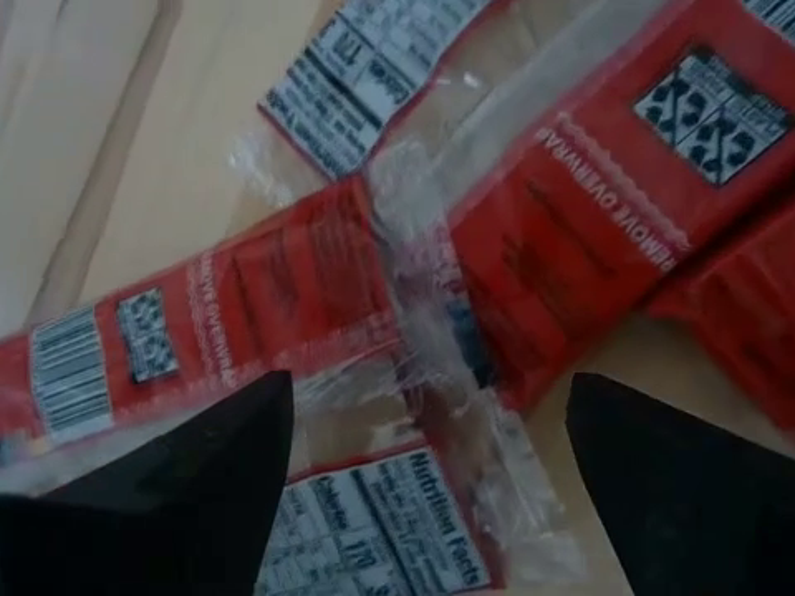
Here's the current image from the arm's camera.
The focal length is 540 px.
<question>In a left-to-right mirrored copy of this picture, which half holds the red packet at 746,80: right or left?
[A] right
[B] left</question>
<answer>B</answer>
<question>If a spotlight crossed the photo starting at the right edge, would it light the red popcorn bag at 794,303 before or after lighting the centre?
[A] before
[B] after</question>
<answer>A</answer>
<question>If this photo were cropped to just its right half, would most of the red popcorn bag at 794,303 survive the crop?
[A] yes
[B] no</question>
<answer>A</answer>
